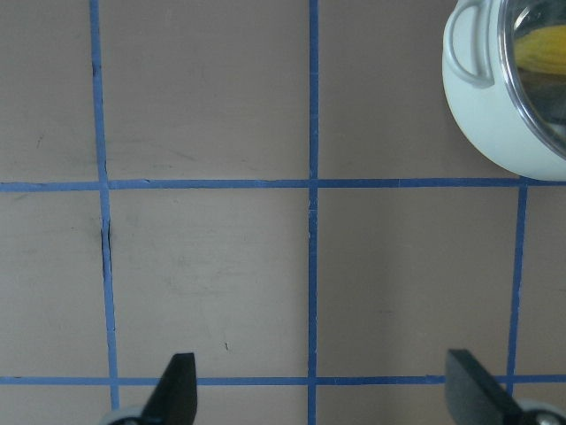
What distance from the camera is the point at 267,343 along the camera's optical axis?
0.49 meters

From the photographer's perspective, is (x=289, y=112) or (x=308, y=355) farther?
(x=308, y=355)

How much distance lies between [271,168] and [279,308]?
0.539ft

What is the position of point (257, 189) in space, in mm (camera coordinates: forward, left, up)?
(467, 33, 25)

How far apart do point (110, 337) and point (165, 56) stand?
332 millimetres

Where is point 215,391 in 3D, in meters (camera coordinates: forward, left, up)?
(0.495, 0.087, -0.218)

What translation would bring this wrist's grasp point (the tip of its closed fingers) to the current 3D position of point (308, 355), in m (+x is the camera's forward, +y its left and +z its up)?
(0.329, -0.014, -0.113)

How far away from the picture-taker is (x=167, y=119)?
45.8 cm

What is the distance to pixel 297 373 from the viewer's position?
1.614 feet

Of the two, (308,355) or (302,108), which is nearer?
(302,108)

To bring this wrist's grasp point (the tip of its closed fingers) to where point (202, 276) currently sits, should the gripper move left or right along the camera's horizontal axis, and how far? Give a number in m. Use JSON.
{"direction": "left", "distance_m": 0.111}

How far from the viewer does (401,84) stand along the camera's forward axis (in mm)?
452

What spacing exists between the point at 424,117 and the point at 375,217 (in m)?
0.12

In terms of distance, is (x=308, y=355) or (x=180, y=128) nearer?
(x=180, y=128)

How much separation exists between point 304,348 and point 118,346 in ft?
0.73

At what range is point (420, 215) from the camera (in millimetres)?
469

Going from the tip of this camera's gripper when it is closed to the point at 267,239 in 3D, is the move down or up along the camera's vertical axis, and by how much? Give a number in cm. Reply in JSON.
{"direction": "up", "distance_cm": 2.7}

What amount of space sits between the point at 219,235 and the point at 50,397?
291 millimetres

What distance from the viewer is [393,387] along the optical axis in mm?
493

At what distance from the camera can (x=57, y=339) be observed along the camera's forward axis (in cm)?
48.8

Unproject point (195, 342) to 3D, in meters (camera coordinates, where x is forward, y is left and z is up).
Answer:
(0.488, 0.110, -0.155)

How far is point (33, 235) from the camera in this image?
473 mm

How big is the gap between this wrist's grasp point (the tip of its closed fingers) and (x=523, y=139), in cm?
28.5

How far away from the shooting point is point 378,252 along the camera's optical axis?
18.67 inches

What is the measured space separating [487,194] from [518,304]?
137 millimetres
